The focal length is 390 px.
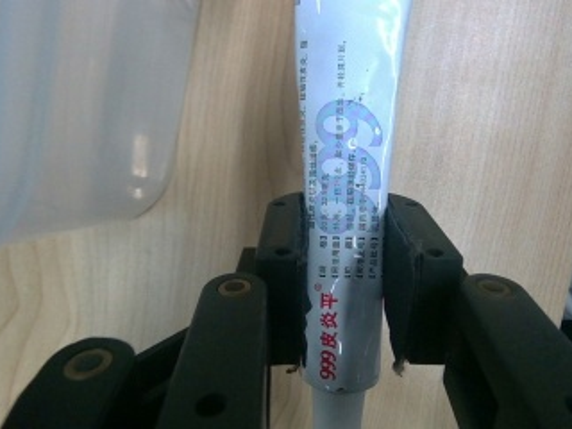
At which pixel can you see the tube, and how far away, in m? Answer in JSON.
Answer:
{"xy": [347, 179], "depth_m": 0.092}

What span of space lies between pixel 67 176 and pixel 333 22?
145mm

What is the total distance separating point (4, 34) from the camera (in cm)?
17.6

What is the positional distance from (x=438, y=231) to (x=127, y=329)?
0.501 feet

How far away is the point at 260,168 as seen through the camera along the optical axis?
171mm

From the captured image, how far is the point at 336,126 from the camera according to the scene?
0.09 m

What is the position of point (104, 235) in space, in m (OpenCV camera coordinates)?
(-0.082, 0.009, 0.179)

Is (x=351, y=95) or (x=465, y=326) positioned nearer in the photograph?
(x=465, y=326)

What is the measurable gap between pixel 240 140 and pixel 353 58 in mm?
91

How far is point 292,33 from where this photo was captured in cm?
16.5

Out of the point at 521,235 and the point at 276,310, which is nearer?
the point at 276,310

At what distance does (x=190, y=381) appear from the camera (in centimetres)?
5.3

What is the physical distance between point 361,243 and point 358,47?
45mm

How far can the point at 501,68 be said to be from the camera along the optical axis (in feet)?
0.52

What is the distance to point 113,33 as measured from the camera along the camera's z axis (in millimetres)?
172

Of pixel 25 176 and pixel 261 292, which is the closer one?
pixel 261 292

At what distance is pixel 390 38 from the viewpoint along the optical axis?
85 mm

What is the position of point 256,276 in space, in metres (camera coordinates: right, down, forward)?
(-0.006, 0.012, 0.079)
